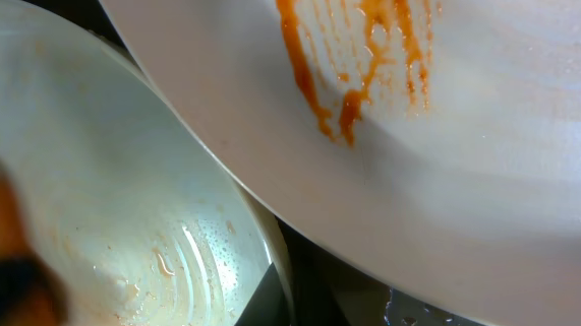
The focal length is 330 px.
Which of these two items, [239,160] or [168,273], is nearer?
[239,160]

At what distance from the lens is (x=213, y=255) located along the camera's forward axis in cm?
11.9

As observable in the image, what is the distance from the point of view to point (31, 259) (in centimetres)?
15.1

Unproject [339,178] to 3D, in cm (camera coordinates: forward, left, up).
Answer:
(8.3, -1.2, -0.4)

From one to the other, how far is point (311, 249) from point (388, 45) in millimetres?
61

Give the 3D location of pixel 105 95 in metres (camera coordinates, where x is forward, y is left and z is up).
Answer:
(0.114, 0.064, 0.023)

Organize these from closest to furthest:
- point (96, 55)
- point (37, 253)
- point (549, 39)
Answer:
point (549, 39) → point (96, 55) → point (37, 253)

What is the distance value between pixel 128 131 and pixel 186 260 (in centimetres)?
5.1

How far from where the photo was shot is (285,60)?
0.084 m

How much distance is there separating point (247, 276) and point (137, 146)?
60 millimetres

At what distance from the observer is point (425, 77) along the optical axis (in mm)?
73

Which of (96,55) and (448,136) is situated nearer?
(448,136)

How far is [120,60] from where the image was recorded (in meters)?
0.105

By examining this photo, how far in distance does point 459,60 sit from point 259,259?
0.083m

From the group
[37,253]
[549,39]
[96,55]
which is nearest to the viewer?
[549,39]

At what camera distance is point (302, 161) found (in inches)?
3.28

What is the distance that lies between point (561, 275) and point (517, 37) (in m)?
0.052

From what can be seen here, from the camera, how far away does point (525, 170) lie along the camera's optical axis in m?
0.071

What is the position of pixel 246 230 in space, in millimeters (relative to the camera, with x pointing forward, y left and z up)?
(110, 14, -22)

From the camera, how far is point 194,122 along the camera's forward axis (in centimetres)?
7.9

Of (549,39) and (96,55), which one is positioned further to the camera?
(96,55)

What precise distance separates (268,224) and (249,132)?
3.4 centimetres

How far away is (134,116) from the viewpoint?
0.112 metres
